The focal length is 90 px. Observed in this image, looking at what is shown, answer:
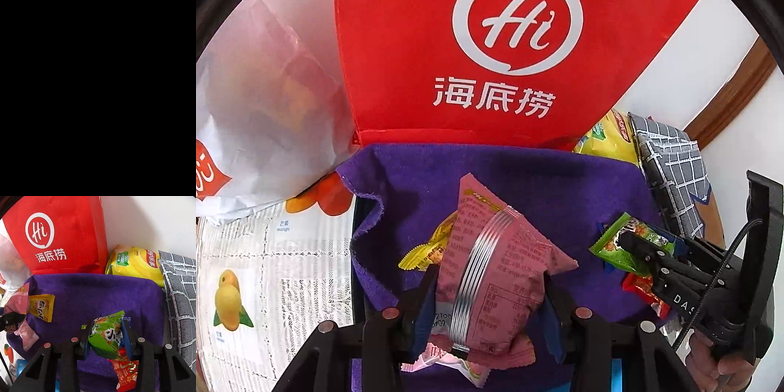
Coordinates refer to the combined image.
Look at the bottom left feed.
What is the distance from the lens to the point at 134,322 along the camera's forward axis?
0.15 meters

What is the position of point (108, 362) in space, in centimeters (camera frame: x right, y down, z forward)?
(1.4, 11.0, 11.8)

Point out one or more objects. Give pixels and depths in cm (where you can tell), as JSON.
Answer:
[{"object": "green snack packet", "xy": [107, 336], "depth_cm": 9.2}, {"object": "purple cloth", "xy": [94, 292], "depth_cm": 19.6}, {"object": "small pink sachet", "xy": [26, 336]}, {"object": "yellow chip bag", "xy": [136, 264], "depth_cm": 18.2}, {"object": "yellow sachet", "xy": [43, 307], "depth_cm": 17.2}, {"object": "red sachet", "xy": [125, 374], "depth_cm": 8.4}]

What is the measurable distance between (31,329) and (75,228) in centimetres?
22.1

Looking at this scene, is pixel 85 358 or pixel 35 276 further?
pixel 35 276

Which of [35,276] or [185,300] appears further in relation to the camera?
[35,276]

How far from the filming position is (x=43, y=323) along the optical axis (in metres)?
0.18

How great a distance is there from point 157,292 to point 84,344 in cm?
14.9

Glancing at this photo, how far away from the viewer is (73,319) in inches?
6.83

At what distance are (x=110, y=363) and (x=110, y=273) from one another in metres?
0.17

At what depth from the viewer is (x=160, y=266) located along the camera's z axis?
5.82 inches

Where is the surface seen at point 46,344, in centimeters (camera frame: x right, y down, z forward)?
(-4.8, 4.5, 6.6)

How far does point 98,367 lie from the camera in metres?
0.12

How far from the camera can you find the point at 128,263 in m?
0.18

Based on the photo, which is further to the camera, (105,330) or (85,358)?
(105,330)

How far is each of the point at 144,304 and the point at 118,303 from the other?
0.159ft

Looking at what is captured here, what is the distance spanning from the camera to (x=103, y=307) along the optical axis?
0.18 meters

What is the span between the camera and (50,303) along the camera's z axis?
194mm
